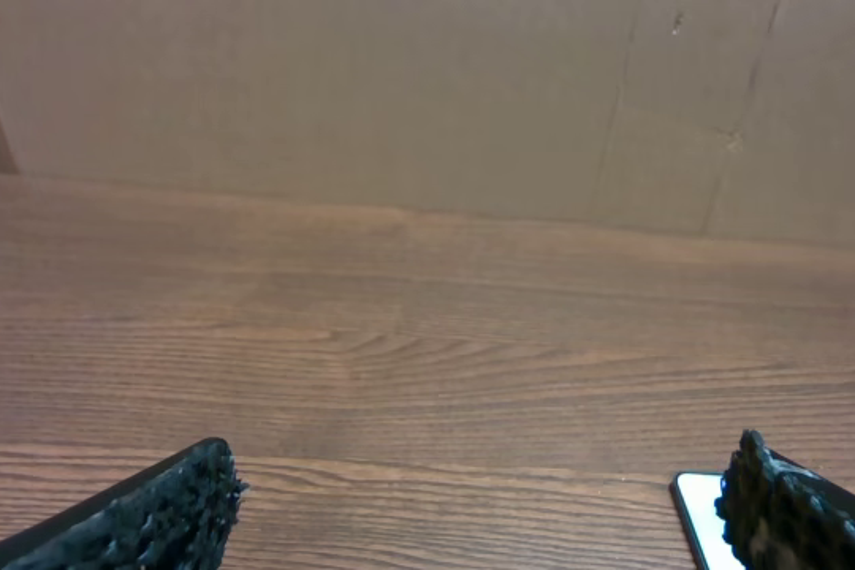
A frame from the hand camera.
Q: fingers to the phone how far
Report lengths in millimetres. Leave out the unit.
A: 250
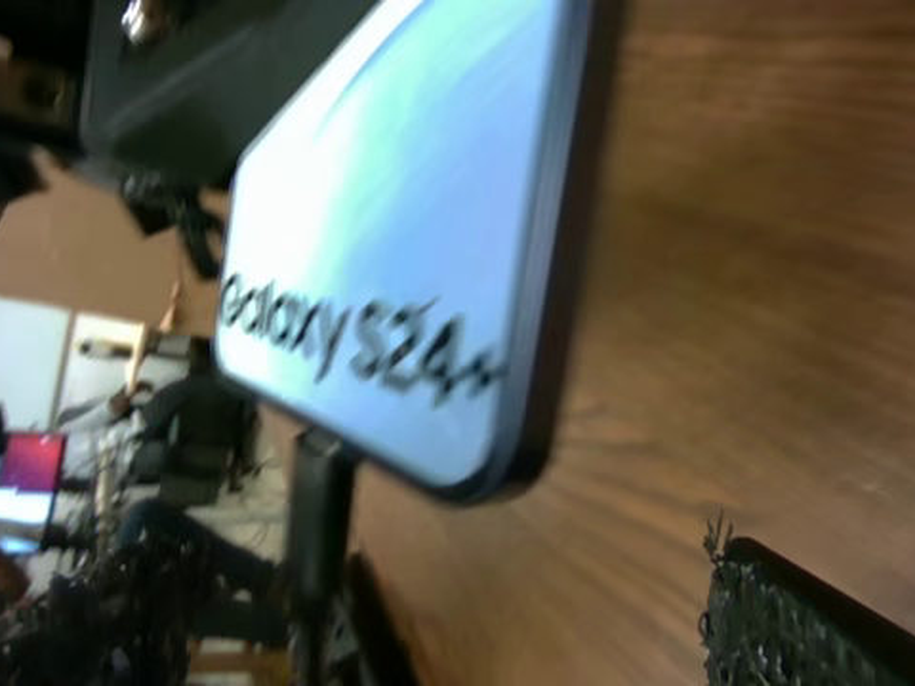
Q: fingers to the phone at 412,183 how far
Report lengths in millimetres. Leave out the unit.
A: 59
